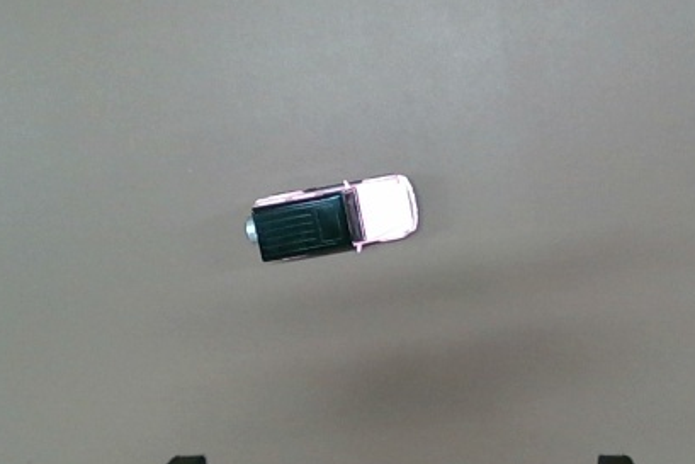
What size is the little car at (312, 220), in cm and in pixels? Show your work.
Actual size ≈ 13.4 cm
Opposite edges: (247, 229), (417, 207)
Size in pixels = √((417 − 247)² + (229 − 207)²) = 171 px
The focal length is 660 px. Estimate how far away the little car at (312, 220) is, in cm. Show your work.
Distance from the camera = focal length × actual size ÷ size in pixels = 660 × 13.4 ÷ 171 = 51.7 cm
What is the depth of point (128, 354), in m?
0.559
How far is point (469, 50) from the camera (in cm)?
53.2
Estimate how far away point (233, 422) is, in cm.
56.8
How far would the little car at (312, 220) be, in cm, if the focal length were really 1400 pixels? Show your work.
Distance from the camera = focal length × actual size ÷ size in pixels = 1400 × 13.4 ÷ 171 = 109.7 cm
